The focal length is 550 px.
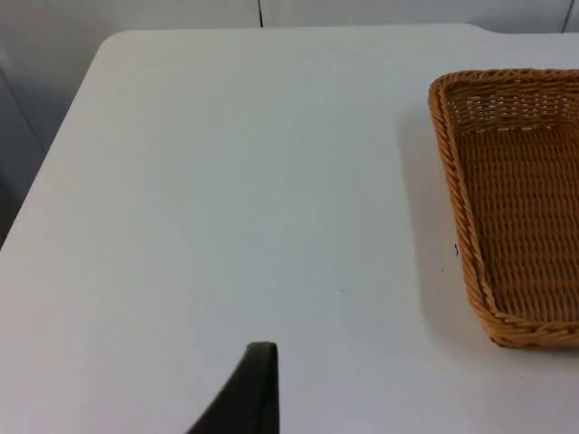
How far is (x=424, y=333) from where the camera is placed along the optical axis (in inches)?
17.52

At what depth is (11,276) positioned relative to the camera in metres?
0.494

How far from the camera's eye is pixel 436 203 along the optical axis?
534mm

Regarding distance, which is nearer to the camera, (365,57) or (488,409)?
(488,409)

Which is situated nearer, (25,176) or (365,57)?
(365,57)

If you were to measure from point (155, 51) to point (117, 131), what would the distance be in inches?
6.27

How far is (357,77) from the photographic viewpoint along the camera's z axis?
2.211 feet

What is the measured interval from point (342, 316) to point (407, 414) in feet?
0.303

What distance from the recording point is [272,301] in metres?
0.468

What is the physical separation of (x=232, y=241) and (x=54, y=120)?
0.496 metres

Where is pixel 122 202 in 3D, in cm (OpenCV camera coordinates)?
(-16.8, -2.4, 54.9)

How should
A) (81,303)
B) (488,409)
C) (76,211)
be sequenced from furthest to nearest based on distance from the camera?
(76,211) > (81,303) > (488,409)

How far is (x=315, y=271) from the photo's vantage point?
487 mm

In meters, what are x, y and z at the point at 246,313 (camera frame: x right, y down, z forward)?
(-0.039, 0.072, 0.462)

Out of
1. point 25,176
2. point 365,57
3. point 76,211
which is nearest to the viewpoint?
point 76,211

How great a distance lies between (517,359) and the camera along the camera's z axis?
1.406ft

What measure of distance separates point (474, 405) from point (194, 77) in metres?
0.489

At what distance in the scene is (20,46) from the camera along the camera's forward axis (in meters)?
0.765

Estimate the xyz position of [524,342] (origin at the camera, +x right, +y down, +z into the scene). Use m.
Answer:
(0.161, 0.080, 0.389)

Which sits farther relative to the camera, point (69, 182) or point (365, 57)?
point (365, 57)

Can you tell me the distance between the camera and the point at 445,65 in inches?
26.86

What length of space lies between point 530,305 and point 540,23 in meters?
0.455

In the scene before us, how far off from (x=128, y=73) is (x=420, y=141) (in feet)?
1.208
